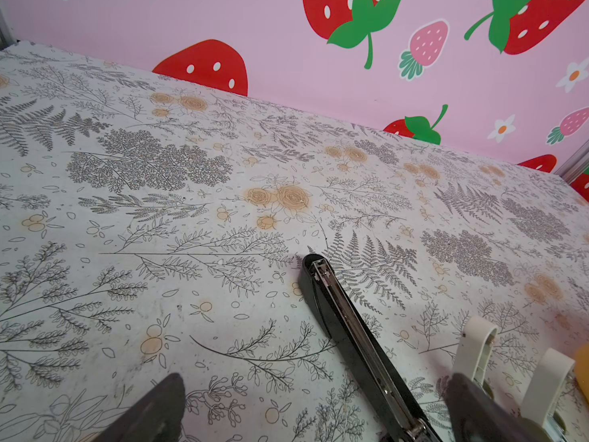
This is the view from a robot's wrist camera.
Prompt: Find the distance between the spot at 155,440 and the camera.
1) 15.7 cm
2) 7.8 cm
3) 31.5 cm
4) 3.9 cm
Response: 2

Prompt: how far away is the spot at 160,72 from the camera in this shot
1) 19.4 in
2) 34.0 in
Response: 1

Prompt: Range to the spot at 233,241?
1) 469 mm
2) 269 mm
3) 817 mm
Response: 2

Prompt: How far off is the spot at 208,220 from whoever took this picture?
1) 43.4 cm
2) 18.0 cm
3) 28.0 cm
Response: 3

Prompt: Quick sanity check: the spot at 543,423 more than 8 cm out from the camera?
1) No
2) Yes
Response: 2

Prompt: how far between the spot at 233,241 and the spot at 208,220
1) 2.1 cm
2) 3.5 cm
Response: 2

